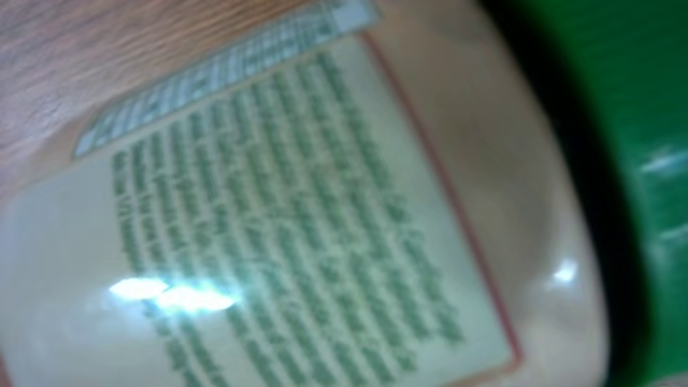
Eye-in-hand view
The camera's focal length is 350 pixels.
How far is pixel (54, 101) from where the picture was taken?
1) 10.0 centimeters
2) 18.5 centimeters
1) 10.0 centimeters
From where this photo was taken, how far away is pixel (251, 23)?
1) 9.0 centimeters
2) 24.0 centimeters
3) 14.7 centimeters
1) 9.0 centimeters
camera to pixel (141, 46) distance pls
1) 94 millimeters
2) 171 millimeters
1) 94 millimeters
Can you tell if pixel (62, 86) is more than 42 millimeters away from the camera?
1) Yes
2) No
1) Yes
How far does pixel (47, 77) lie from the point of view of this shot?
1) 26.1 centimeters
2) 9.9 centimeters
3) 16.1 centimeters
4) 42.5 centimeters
2) 9.9 centimeters
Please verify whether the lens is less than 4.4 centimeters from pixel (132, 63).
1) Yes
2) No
2) No
